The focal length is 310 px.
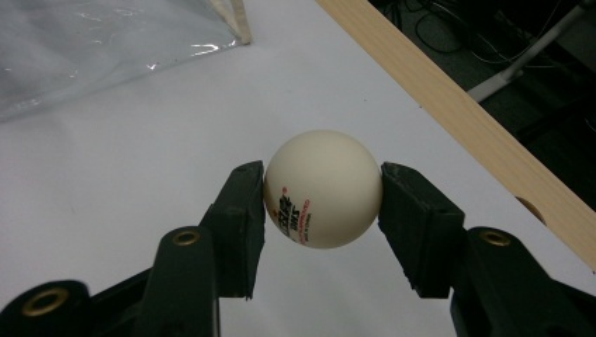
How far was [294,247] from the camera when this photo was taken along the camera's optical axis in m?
0.215

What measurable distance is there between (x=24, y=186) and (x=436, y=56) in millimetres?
1522

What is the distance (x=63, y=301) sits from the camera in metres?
0.053

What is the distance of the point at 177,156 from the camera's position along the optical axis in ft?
0.750

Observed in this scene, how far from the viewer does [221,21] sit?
304mm

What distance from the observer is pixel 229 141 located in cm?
24.4

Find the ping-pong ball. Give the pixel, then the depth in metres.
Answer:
(324, 188), 0.082 metres

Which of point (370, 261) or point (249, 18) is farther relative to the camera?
point (249, 18)

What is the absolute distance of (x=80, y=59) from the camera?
0.251 metres

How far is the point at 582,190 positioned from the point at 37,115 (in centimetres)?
159.3

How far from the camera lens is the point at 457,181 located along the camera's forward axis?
0.890 ft

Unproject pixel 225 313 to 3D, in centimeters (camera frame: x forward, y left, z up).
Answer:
(18.7, 4.4, -9.0)

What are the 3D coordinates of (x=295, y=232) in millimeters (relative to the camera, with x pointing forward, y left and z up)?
(87, 0, -18)

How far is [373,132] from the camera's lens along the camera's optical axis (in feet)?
0.912

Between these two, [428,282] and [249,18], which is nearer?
[428,282]

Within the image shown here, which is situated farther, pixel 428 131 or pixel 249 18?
pixel 249 18

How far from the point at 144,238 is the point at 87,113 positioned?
11.0 cm

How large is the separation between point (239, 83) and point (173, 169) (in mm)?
99
